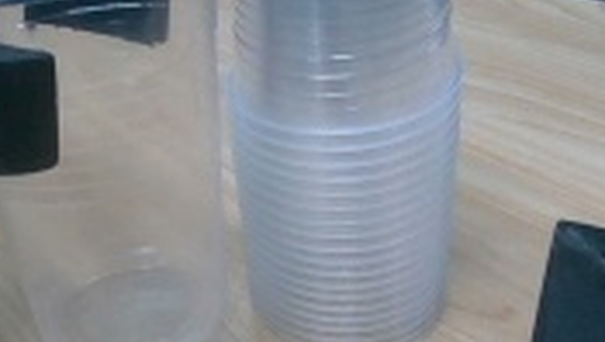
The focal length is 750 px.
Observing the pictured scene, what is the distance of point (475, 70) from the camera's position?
42.4cm

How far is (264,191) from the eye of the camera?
9.12 inches

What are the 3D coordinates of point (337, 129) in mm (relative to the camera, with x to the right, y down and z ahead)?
(8, -11, 209)

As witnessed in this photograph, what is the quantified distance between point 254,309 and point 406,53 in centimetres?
11.6

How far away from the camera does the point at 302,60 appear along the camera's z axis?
203 mm

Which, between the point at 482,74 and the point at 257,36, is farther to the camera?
the point at 482,74

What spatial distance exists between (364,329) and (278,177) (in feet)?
0.206

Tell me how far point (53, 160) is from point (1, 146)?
0.011 m

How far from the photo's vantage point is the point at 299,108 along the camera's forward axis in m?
0.209

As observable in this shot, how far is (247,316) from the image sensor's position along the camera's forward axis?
0.914 ft

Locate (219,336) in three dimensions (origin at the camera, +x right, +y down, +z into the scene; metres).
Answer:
(-0.030, 0.061, 0.270)

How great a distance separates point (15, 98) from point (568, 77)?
0.342 meters

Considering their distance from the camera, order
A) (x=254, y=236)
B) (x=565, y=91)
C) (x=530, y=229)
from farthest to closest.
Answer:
(x=565, y=91) → (x=530, y=229) → (x=254, y=236)

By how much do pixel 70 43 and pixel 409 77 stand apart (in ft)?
0.310

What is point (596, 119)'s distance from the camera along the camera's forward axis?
37.8 centimetres

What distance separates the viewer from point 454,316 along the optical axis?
276mm

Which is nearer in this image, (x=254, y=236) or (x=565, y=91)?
(x=254, y=236)

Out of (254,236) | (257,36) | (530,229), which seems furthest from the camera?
(530,229)

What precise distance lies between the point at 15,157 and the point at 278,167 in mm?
102

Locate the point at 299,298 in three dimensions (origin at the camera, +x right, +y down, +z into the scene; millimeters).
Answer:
(-2, 42, 248)

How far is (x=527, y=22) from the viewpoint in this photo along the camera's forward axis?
0.468m

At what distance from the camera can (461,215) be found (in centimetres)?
32.3
